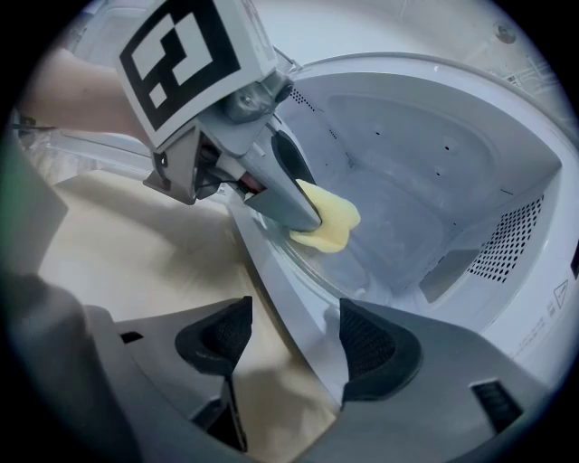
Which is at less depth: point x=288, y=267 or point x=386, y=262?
point x=288, y=267
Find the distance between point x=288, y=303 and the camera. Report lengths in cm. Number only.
9.6
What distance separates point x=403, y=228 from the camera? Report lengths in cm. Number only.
24.6
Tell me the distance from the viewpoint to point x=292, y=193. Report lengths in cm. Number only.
11.2
